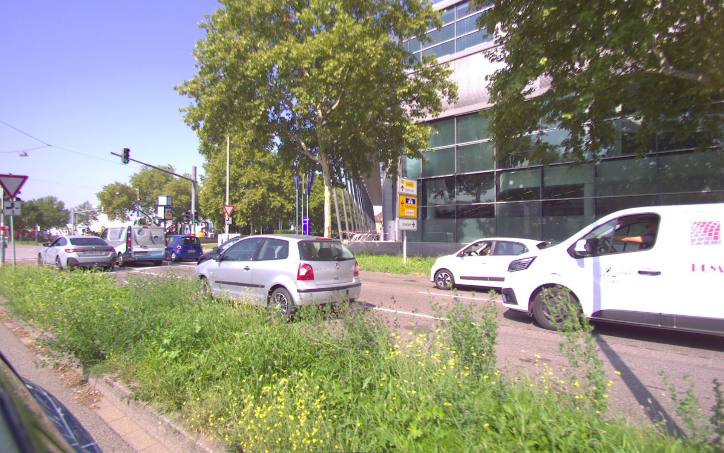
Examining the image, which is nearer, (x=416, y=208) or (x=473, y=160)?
(x=416, y=208)

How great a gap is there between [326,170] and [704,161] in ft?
67.6

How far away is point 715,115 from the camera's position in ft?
45.6

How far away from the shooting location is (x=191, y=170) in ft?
87.8

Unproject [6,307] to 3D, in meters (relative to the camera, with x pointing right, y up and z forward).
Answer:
(-6.09, -1.38, 6.54)

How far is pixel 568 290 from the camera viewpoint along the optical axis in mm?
5997

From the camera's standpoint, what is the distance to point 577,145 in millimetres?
15204

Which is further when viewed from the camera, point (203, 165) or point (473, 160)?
point (203, 165)

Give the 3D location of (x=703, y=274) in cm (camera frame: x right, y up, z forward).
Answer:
(447, -61, 484)

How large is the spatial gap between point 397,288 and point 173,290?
6370mm

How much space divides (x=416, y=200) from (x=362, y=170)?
6698 millimetres

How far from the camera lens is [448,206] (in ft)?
83.0

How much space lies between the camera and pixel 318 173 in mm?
22587

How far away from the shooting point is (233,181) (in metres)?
48.4

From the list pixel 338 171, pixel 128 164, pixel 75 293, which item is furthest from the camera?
pixel 338 171

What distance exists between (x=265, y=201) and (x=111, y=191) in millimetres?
47155

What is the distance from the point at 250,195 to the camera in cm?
4747

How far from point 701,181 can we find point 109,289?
105 feet

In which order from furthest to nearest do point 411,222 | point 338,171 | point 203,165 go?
point 203,165
point 338,171
point 411,222

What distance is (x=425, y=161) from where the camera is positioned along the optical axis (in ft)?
61.1

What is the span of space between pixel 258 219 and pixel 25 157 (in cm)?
3578

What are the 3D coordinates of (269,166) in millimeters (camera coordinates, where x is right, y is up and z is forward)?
(-13036, 8529, 56109)

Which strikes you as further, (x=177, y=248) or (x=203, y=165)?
(x=203, y=165)
